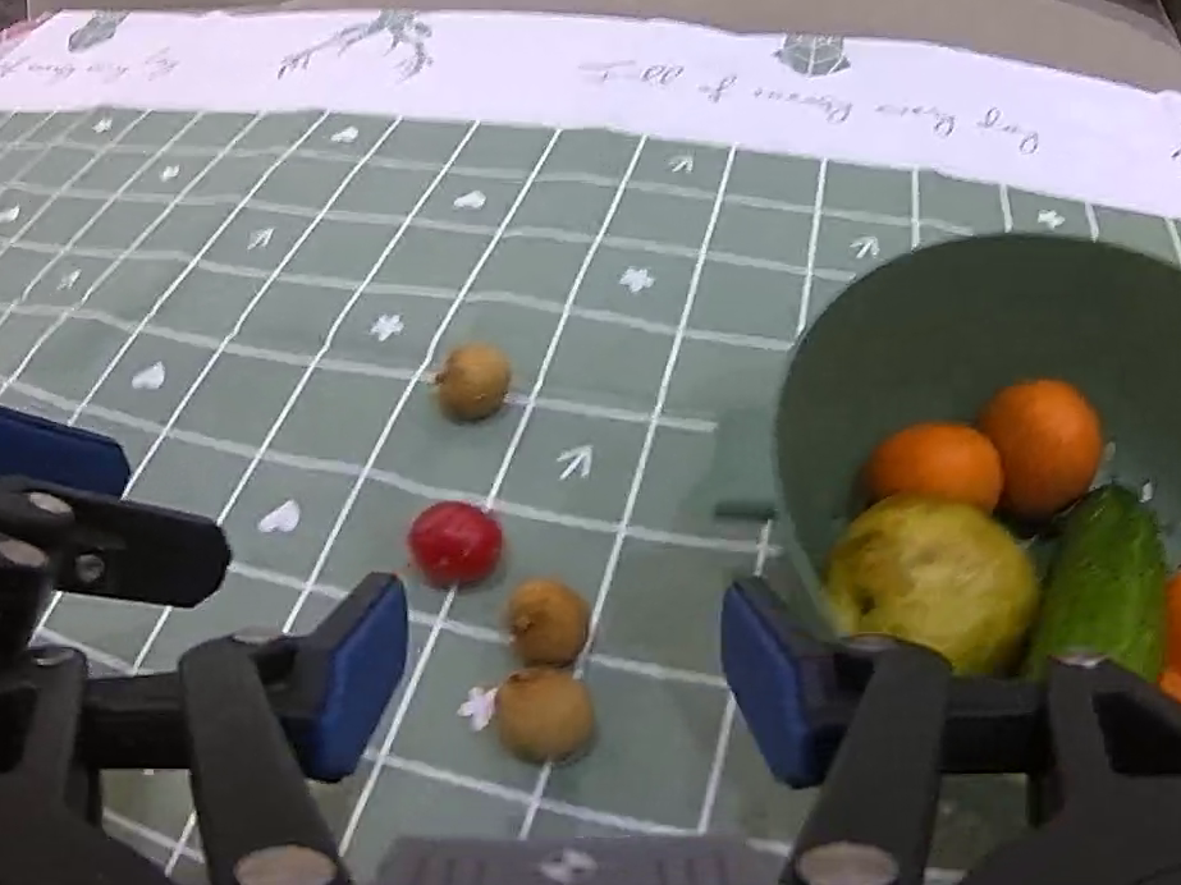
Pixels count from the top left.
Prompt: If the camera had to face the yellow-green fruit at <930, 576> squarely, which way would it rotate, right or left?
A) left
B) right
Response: B)

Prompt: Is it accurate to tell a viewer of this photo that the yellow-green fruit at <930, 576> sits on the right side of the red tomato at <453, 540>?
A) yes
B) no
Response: A)

